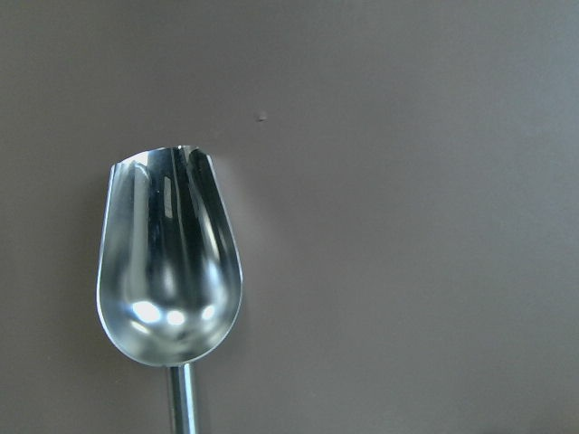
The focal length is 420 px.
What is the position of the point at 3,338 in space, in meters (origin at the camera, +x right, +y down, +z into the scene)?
(-0.224, 0.096, 0.324)

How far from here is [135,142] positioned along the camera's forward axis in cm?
30.7

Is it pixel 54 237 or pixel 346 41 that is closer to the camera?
pixel 346 41

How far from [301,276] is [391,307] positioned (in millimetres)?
68

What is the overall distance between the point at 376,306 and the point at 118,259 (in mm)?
191

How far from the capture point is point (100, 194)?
0.311 meters

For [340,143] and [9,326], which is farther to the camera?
[9,326]

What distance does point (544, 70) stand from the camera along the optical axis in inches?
11.14

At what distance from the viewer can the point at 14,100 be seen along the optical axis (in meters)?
0.312

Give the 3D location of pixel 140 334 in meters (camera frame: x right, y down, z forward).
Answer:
(-0.108, 0.085, 0.301)

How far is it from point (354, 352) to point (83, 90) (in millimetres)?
276

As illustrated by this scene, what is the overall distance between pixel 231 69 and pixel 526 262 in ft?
0.814

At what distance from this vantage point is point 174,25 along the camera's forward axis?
300 mm

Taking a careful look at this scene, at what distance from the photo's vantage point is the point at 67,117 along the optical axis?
31.0 cm

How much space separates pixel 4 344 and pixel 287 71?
0.987 feet

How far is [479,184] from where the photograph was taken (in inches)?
11.44

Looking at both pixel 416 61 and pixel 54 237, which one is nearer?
pixel 416 61

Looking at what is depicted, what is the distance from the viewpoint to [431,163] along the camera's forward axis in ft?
0.958

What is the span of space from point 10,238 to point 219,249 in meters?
0.163

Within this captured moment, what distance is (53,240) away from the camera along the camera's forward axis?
316mm

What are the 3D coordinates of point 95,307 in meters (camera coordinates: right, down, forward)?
(-0.148, 0.070, 0.316)
